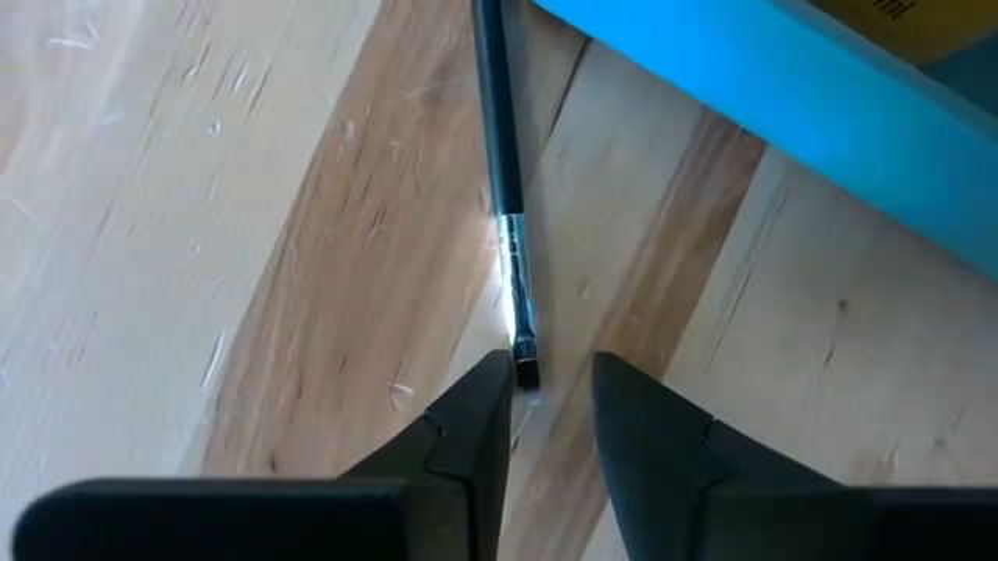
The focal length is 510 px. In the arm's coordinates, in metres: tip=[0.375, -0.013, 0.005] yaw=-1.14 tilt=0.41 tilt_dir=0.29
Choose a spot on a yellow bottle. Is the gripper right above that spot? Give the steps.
Yellow bottle: pixel (920, 36)
Where the gripper would land: (548, 372)
Gap right in the image: about 0.061 m
Gap up in the image: about 0.061 m
Image right, in the arm's axes = (cos(yaw), sin(yaw)) = (cos(-1.14), sin(-1.14)) = (0.418, -0.909)
Image up, in the arm's axes = (-sin(yaw), cos(yaw)) = (0.909, 0.418)
Move = gap right * image right + gap up * image up = 0.061 * (0.418, -0.909) + 0.061 * (0.909, 0.418) = (0.081, -0.030) m
Goal = tip + move = (0.375, -0.013) + (0.081, -0.030) = (0.456, -0.043) m
Distance to move = sqrt(0.081^2 + (-0.030)^2) = 0.086 m
Lined up (within 0.02 m)? 0.086 >= 0.02, so no
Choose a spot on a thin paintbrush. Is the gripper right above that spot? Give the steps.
Thin paintbrush: pixel (501, 103)
Where the gripper would land: (548, 372)
Gap right in the image: about -0.010 m
Gap up in the image: about 0.054 m
Image right, in the arm's axes = (cos(yaw), sin(yaw)) = (cos(-1.14), sin(-1.14)) = (0.418, -0.909)
Image up, in the arm's axes = (-sin(yaw), cos(yaw)) = (0.909, 0.418)
Move = gap right * image right + gap up * image up = -0.010 * (0.418, -0.909) + 0.054 * (0.909, 0.418) = (0.045, 0.032) m
Goal = tip + move = (0.375, -0.013) + (0.045, 0.032) = (0.420, 0.019) m
Distance to move = sqrt(0.045^2 + 0.032^2) = 0.055 m
Lined up (within 0.02 m)? 0.055 >= 0.02, so no
